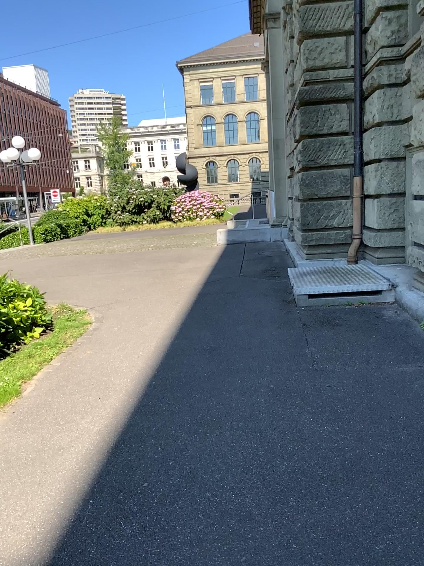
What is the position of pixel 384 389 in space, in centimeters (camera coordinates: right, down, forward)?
(119, 77, 323)

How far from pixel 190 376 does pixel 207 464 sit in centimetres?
124

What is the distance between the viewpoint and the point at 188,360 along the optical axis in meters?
4.06

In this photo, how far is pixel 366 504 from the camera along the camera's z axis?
83.9 inches

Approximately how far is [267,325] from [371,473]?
8.34 feet

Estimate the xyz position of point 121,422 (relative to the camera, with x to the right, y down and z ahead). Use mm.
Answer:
(-588, 954, 3076)

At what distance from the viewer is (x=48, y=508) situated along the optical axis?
7.43 feet

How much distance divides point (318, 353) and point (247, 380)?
2.49ft

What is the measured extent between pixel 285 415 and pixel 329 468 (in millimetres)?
602

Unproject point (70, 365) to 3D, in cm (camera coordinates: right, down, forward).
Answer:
(-125, 78, 416)

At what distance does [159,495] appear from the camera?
230 centimetres

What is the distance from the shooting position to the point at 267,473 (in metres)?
2.41

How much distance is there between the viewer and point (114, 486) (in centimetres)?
240

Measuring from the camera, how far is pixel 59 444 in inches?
113

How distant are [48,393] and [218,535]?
2.06 meters

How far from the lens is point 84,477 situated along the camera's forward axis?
250 centimetres

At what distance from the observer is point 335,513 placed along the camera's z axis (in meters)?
2.09
